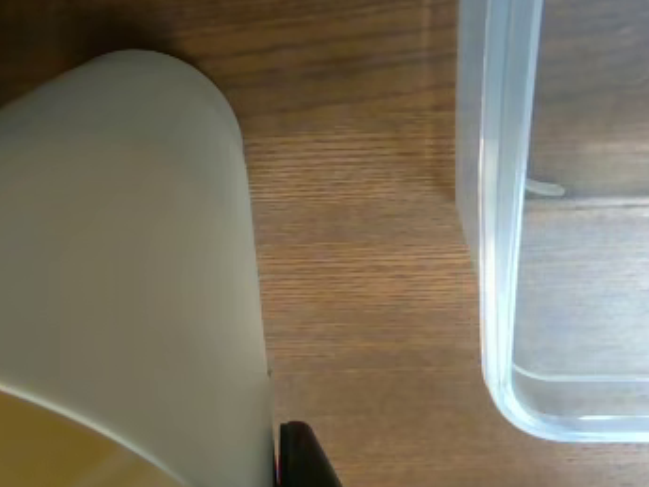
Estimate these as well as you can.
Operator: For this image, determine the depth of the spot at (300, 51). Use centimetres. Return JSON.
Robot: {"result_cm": 20.0}
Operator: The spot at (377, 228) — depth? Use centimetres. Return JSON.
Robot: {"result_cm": 23.0}
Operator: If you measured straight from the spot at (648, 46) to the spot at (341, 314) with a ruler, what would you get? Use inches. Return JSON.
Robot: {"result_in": 5.5}
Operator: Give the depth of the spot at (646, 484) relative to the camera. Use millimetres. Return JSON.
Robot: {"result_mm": 290}
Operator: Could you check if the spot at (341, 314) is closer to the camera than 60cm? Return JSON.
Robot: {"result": true}
